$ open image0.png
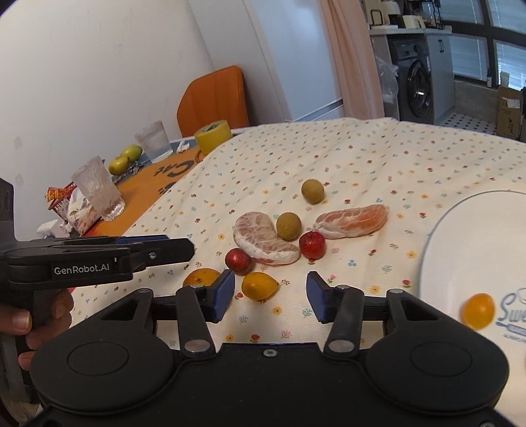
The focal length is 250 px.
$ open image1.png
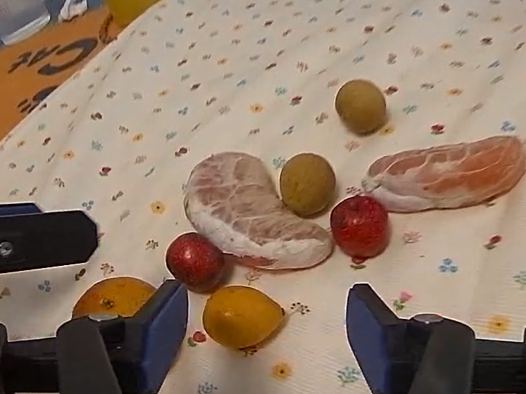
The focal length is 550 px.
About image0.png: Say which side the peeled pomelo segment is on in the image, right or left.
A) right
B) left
A
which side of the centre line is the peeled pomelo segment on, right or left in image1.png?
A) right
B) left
A
